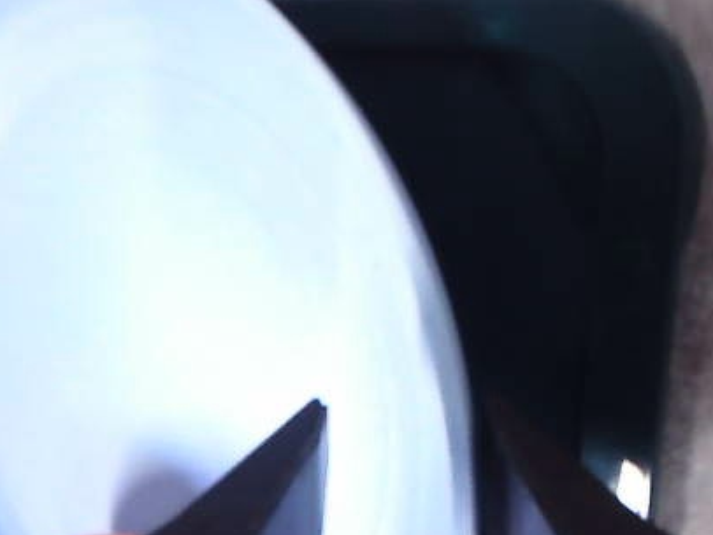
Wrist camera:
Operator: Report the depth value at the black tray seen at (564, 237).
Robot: 12.5 cm
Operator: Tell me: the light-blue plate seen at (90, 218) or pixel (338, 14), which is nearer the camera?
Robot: pixel (338, 14)
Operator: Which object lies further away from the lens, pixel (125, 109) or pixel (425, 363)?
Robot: pixel (125, 109)
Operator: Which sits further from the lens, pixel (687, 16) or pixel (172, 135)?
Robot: pixel (172, 135)
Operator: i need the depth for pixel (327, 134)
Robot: 14.1 cm
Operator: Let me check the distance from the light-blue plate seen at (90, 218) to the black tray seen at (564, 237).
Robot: 11.6 cm
